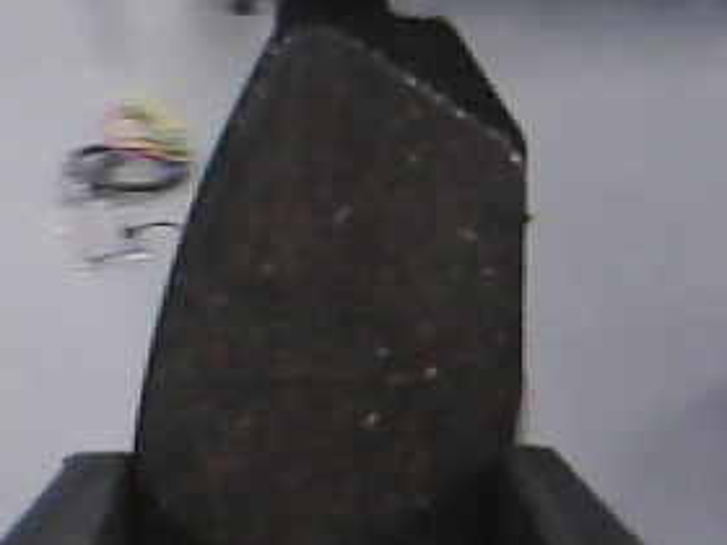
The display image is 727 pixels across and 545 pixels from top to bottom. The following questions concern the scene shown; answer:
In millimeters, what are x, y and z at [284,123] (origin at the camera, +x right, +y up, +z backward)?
(-8, 15, -127)

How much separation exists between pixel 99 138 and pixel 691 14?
1.417m

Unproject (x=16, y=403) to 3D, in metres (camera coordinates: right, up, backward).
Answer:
(-0.440, -0.167, -1.623)

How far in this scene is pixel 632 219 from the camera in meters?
2.142

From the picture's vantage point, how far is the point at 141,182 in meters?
2.081

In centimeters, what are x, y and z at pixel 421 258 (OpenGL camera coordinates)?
(0.6, 0.1, -13.0)

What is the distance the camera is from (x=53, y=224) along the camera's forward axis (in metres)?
1.961

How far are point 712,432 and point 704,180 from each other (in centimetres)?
68.8

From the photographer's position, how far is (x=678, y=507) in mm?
1591

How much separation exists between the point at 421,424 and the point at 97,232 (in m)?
1.881

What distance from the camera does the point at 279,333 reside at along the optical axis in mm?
129

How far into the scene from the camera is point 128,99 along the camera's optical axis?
91.61 inches

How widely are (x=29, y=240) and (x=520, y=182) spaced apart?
1.867m

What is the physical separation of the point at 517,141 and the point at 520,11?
9.072 ft

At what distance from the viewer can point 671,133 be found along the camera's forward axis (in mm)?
2403

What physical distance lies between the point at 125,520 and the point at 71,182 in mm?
2012

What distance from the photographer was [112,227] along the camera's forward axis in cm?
197.1

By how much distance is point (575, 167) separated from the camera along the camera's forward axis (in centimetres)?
227.3
